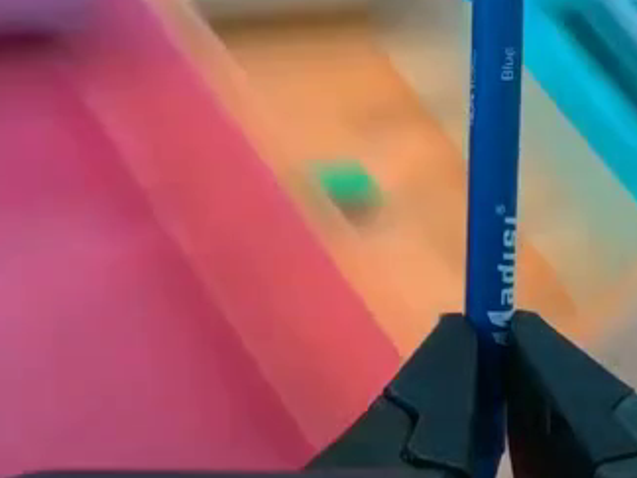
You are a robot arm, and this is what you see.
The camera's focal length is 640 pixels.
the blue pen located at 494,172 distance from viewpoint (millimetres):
92
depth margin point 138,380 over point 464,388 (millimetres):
174
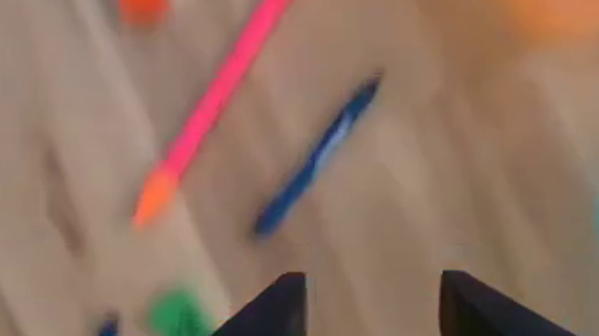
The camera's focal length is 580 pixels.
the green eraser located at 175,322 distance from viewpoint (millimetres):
253
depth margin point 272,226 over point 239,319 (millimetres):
172
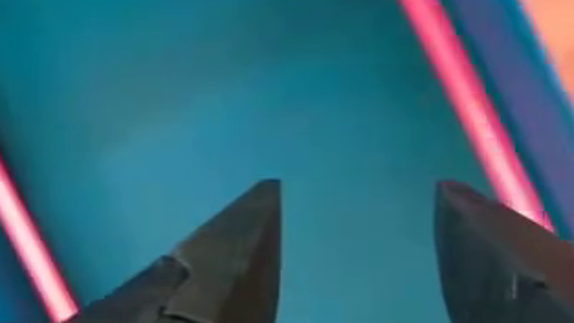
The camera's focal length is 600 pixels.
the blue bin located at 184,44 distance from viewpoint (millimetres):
199
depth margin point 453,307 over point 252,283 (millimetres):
21
